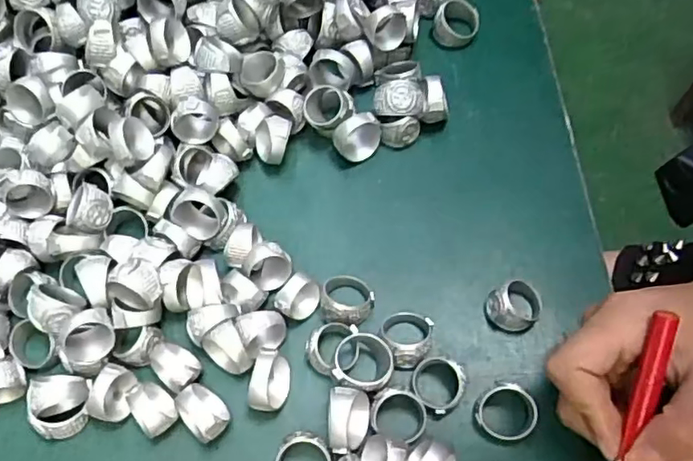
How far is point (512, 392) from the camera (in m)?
0.257
